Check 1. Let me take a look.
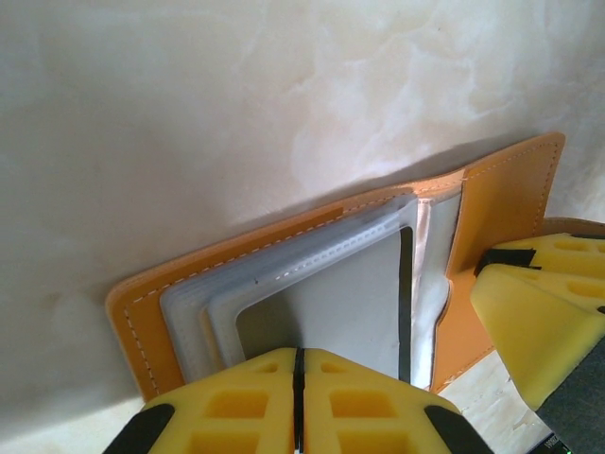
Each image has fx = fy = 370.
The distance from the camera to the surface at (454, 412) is 2.4 inches.
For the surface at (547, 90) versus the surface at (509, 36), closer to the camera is the surface at (509, 36).
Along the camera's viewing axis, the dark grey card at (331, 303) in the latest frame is 3.7 inches out.
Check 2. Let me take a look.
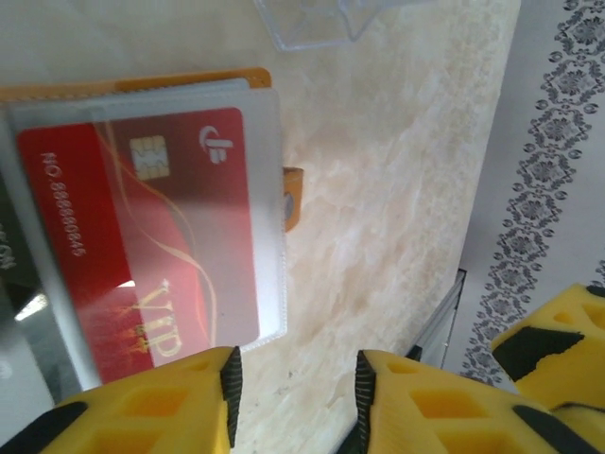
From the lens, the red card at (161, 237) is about 4.2 inches away.
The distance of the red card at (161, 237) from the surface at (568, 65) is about 22.7 inches.
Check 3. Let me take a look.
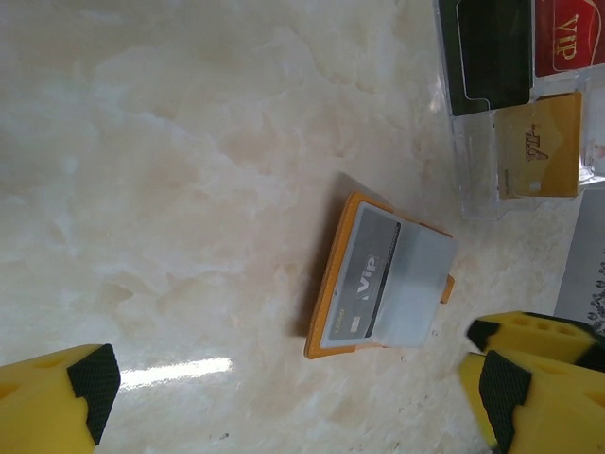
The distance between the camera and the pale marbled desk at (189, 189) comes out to 6.7 inches.
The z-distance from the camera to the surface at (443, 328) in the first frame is 5.7 inches.
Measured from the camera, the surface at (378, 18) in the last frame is 9.1 inches away.
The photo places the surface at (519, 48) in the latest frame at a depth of 10.2 inches.
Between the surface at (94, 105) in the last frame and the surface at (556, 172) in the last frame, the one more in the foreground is the surface at (94, 105) in the last frame.
